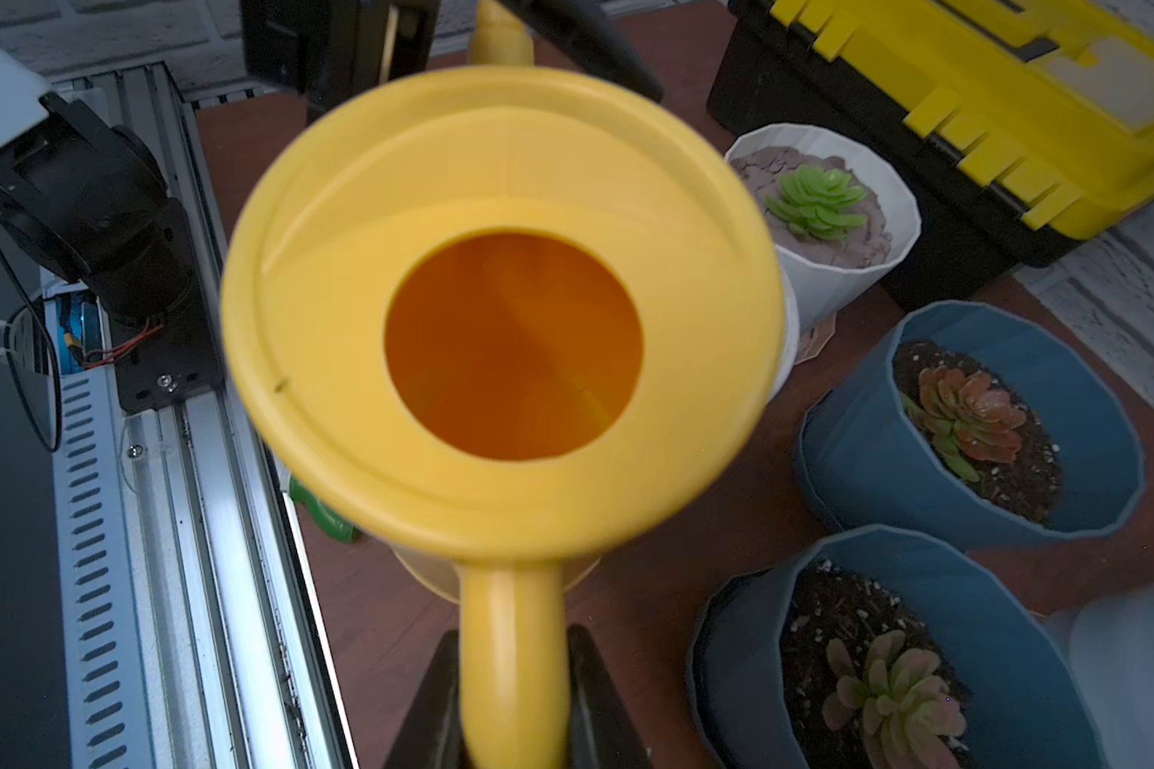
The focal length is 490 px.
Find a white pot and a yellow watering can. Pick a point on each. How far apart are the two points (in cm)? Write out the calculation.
White pot: pixel (826, 287), depth ≈ 33.6 cm
Yellow watering can: pixel (417, 263), depth ≈ 8.1 cm
Offset across the image ≈ 23.2 cm
Depth offset = 33.6 - 8.1 = 25.5 cm
Distance = √(offset across the image² + depth offset²) = √(23.2² + 25.5²) = 34.5 cm
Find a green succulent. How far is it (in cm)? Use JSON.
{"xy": [816, 193], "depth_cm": 34.2}
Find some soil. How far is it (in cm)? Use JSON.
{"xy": [1020, 485], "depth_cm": 29.2}
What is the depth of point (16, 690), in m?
0.29
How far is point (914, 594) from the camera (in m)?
0.27
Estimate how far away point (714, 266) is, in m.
0.08
